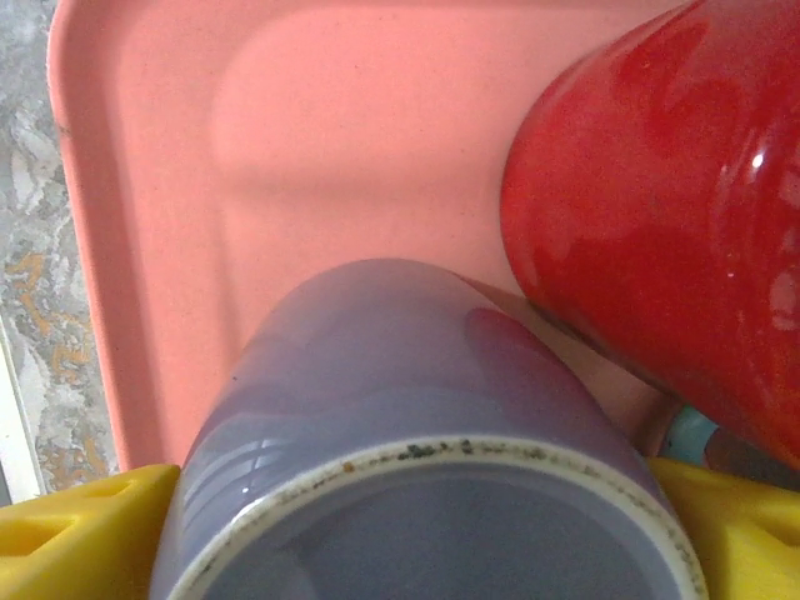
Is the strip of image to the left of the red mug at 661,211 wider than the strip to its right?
yes
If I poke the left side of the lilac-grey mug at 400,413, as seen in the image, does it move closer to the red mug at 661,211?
yes
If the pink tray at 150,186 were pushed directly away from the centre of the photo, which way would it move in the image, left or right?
left
